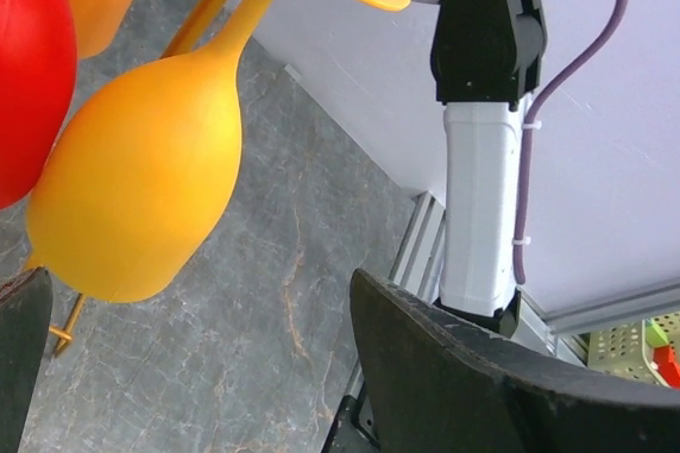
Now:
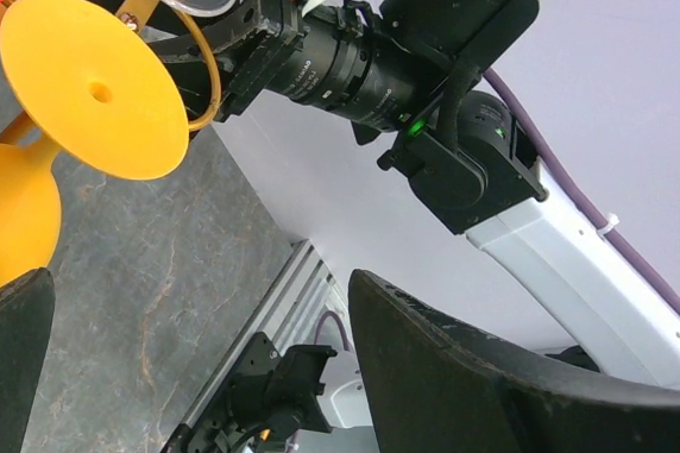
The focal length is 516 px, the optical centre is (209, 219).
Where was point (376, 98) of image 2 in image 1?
moved
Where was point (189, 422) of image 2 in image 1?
[353, 393]
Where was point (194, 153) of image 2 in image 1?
[295, 119]
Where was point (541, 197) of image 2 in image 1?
moved
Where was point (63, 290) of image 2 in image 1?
[201, 271]
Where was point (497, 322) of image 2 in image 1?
[677, 239]
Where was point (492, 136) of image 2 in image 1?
moved
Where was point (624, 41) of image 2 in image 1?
out of view
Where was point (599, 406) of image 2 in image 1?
on the gripper
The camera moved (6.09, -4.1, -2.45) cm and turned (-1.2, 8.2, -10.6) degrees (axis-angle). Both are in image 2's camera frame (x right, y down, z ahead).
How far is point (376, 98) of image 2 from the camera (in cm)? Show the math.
Same point in image 1: it moved, so can't triangulate
Depth: about 29.6 cm
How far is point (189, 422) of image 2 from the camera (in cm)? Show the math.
Same point in image 1: (353, 393)
Lens distortion: small
Corrected for the turn = (353, 393) rotated by (1.2, -8.2, 10.6) degrees = (244, 393)
Parallax in x = 244 - 189 = 55 px
Pixels from centre = 244 - 209 = 35 px
Depth = (focal length * move right - pixels from centre * move ahead) / parallax = (516 * 6.09 - 35 * (-2.45)) / 55 = (3142.44 - (-85.75)) / 55 = 3228.19 / 55 = 58.7 cm
